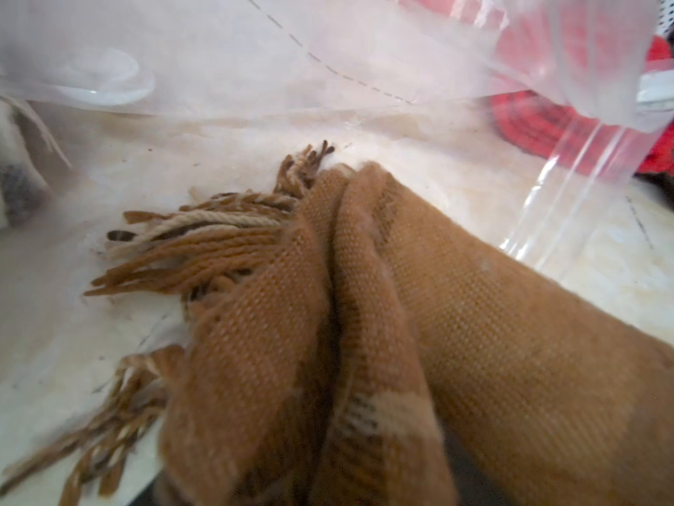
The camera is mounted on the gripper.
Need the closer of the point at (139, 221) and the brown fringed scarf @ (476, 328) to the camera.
The brown fringed scarf @ (476, 328).
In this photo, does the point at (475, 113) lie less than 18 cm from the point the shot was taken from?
No.
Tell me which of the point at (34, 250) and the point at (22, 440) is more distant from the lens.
The point at (34, 250).
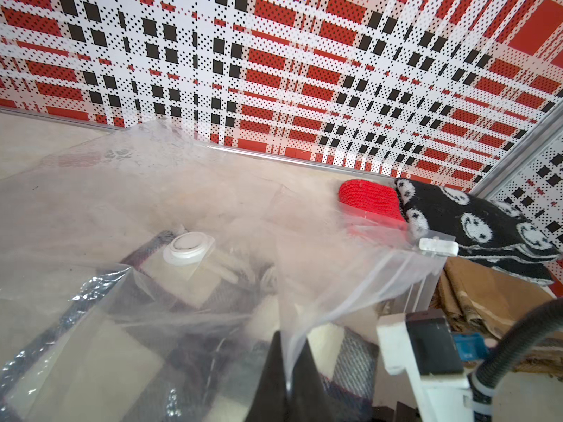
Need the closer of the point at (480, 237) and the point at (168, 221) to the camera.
The point at (168, 221).
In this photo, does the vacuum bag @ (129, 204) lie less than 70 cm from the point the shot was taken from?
Yes.
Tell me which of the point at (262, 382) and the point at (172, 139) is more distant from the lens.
The point at (172, 139).
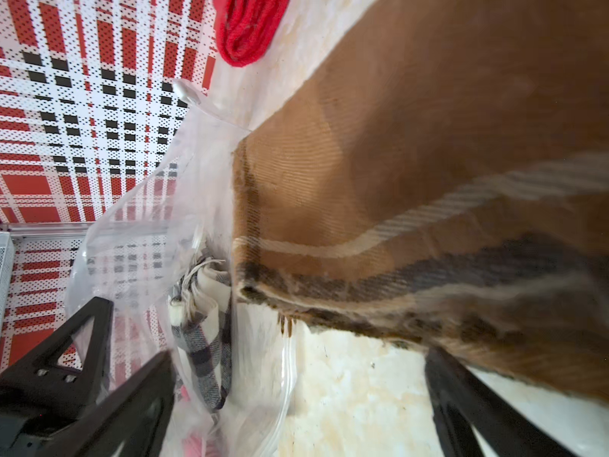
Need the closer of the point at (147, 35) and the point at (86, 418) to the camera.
The point at (86, 418).
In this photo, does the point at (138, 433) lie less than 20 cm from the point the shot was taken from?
Yes.
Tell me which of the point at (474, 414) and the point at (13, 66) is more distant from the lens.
The point at (13, 66).
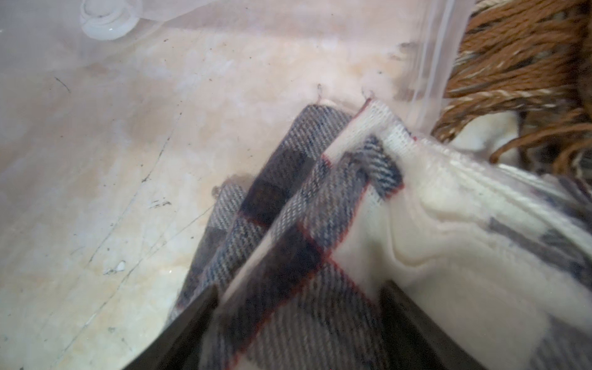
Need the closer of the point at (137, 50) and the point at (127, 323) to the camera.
The point at (127, 323).
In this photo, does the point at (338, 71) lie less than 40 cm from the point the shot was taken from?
Yes.
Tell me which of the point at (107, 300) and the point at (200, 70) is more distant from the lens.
The point at (200, 70).
